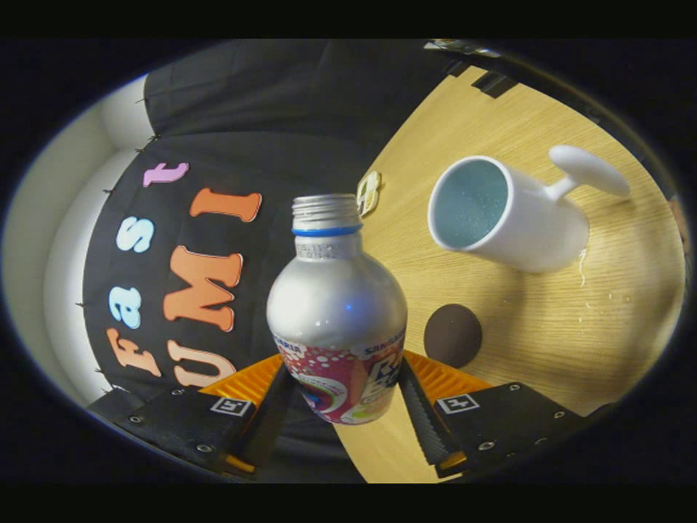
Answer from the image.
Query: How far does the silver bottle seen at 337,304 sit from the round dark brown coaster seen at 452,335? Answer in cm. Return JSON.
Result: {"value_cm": 14.6}
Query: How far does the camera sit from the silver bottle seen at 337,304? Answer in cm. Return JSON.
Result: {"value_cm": 8.3}
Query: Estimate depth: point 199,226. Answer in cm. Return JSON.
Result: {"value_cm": 59.0}
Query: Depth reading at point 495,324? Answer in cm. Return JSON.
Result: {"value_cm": 14.1}
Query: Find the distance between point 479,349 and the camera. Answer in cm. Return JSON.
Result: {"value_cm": 14.9}
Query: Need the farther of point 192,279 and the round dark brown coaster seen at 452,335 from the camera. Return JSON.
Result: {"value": "point 192,279"}
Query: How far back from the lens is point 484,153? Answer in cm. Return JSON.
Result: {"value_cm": 17.2}
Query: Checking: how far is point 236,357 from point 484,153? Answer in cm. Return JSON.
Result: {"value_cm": 78.2}
